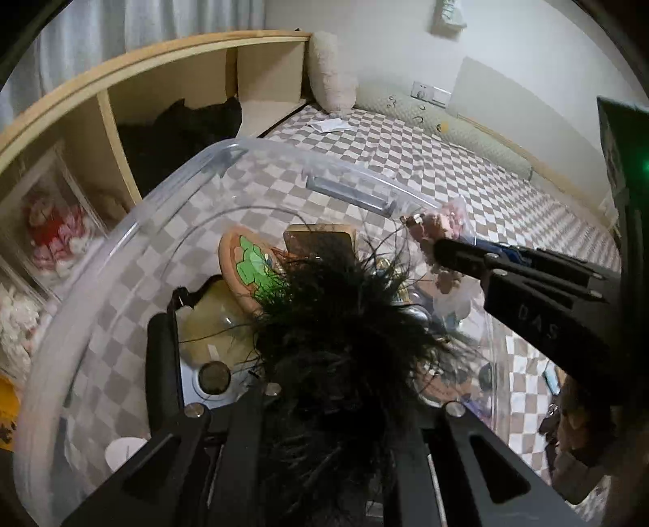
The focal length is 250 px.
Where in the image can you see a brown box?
(320, 239)

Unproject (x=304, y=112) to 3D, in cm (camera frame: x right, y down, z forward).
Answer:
(-6.0, -56.8, 71.8)

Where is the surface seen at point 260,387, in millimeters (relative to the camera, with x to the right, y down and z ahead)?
(-23, 41, 85)

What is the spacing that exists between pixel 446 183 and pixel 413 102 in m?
0.472

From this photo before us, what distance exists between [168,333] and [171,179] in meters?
0.109

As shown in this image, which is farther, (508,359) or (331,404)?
(508,359)

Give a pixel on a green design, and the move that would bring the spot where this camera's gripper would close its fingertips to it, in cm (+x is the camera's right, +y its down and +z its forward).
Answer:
(247, 264), offset (-5.7, -4.6, 5.5)

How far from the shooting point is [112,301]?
0.273 meters

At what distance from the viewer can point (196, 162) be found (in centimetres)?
16.4

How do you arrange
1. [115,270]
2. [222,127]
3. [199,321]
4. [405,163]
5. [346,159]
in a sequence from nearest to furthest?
[115,270] → [199,321] → [222,127] → [346,159] → [405,163]

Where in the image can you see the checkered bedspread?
(446, 162)

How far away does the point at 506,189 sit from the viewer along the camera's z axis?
69.8cm

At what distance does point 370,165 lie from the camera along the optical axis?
586mm

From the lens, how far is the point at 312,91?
0.722 meters

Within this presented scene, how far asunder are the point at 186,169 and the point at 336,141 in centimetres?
57.7

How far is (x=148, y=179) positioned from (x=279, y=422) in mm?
476

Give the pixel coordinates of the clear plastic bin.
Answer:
(134,227)

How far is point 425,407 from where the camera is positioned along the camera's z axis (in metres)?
0.074

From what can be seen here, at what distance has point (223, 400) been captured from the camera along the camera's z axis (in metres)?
0.157

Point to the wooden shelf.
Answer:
(105, 109)

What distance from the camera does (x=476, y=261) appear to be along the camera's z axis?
0.118 metres

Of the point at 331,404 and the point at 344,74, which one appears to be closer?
the point at 331,404
